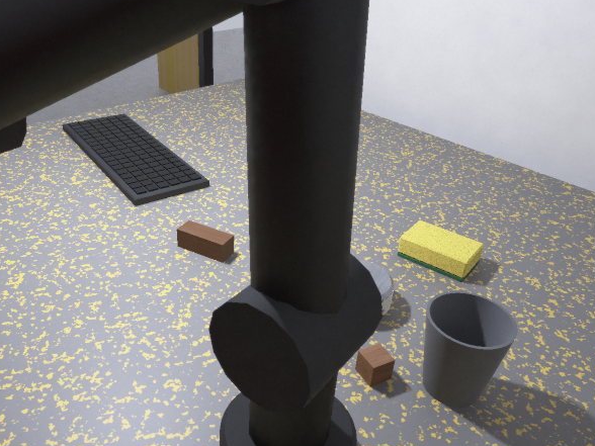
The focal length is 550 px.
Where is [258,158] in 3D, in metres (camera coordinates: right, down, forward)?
(-0.023, -0.037, 0.314)

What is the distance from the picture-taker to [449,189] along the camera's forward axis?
94.4 cm

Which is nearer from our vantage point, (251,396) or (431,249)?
(251,396)

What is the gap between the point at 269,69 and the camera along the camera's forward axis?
28.4 cm

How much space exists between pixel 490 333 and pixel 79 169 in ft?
2.31

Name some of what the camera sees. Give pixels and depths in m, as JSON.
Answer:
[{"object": "block", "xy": [374, 364], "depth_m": 0.541}, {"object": "keyboard", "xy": [135, 159], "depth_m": 0.930}, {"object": "sponge", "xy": [440, 250], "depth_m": 0.719}, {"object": "cup", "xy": [456, 361], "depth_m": 0.499}]

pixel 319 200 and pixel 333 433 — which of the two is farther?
pixel 333 433

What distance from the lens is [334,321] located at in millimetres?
365

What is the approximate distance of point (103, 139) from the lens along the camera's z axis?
3.268ft

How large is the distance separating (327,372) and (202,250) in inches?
15.55

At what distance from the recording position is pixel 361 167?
3.279ft

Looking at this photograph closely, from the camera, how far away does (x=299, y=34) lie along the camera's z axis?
0.27m

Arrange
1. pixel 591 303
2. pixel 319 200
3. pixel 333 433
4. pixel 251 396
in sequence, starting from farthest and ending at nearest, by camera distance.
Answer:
1. pixel 591 303
2. pixel 333 433
3. pixel 251 396
4. pixel 319 200

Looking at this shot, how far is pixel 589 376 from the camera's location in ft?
1.93

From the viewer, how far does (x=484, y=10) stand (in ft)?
3.46

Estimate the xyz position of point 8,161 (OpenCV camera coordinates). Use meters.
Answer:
(-0.505, -0.108, 0.930)

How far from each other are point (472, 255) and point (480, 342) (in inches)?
7.07

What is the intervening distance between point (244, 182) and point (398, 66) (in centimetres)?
51.8
